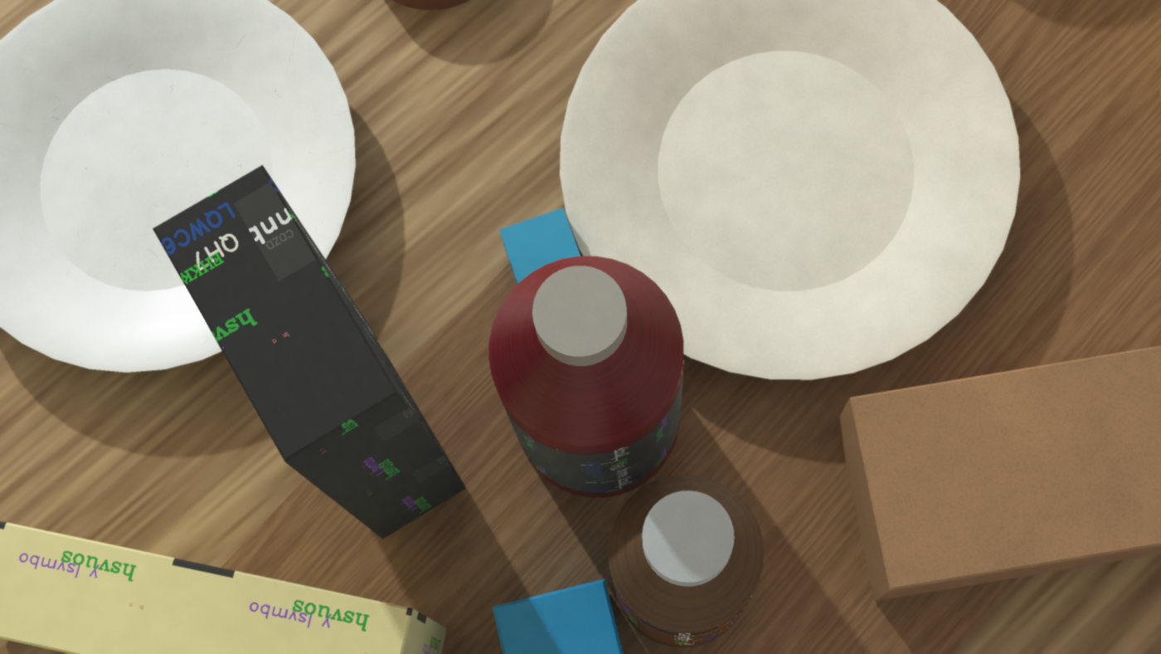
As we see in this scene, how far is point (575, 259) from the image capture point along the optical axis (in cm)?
57.5

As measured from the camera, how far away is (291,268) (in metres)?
0.510

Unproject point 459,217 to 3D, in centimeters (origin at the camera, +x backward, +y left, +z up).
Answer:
(-71.0, 5.3, 4.7)

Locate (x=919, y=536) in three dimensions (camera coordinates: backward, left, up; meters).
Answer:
(-0.617, -0.128, -0.079)

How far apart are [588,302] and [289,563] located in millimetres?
222

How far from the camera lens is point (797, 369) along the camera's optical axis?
2.181 ft

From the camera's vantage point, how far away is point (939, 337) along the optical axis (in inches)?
26.96

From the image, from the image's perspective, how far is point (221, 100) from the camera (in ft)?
2.376

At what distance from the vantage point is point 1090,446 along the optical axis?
623mm

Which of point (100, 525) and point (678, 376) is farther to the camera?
point (100, 525)

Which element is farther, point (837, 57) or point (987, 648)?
point (837, 57)

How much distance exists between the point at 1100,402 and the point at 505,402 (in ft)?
0.768

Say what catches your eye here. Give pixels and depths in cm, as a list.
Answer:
- bottle [590, 373]: 53.7 cm
- plate [143, 154]: 71.9 cm

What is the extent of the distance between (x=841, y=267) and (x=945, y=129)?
7.5 centimetres

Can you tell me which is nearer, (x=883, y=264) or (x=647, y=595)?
(x=647, y=595)

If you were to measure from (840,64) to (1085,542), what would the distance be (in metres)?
0.232

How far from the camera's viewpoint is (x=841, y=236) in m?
0.693

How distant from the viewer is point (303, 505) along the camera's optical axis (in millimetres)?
679
